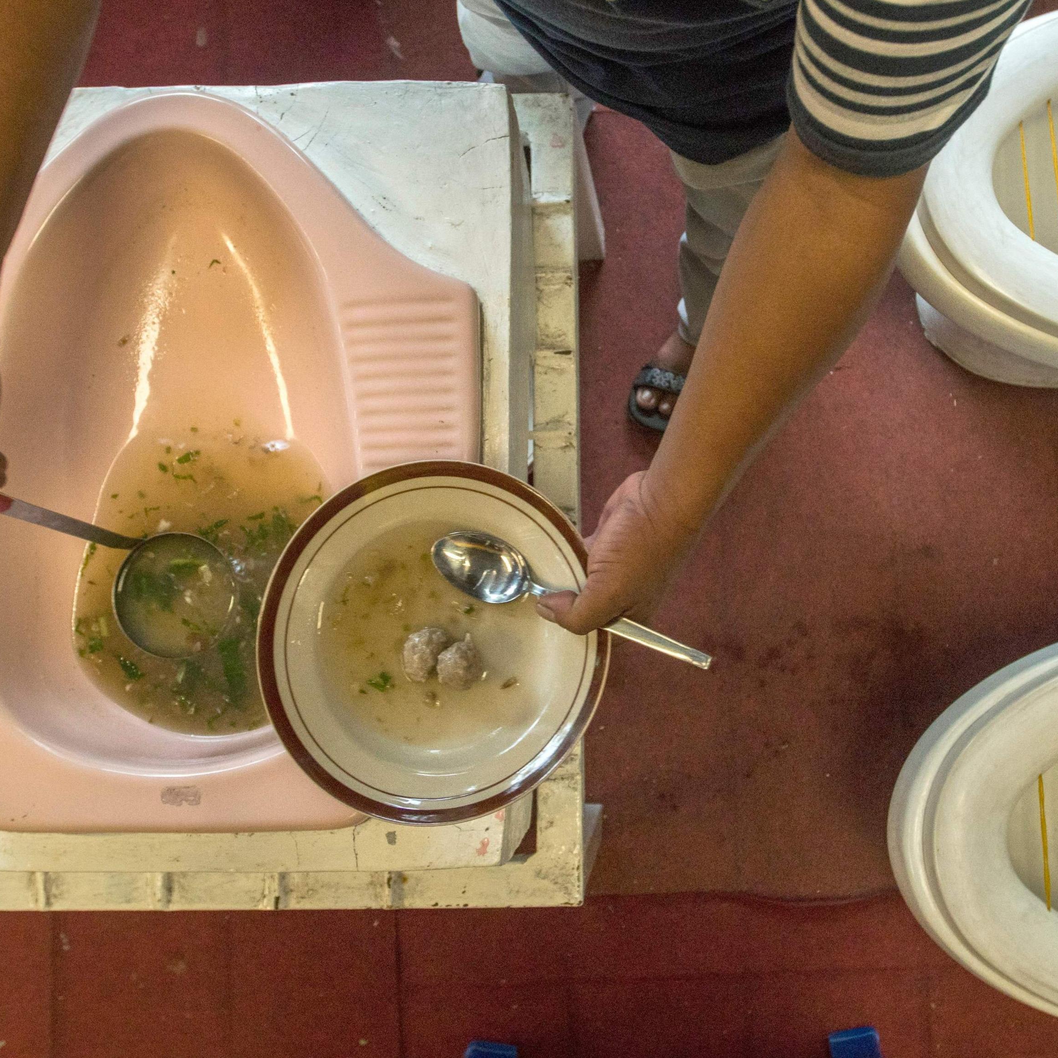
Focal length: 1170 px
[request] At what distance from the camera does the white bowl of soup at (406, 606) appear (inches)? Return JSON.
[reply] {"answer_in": 29.4}
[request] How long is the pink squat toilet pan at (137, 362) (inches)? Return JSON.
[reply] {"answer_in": 18.7}
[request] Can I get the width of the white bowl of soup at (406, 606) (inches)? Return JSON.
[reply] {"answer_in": 8.6}
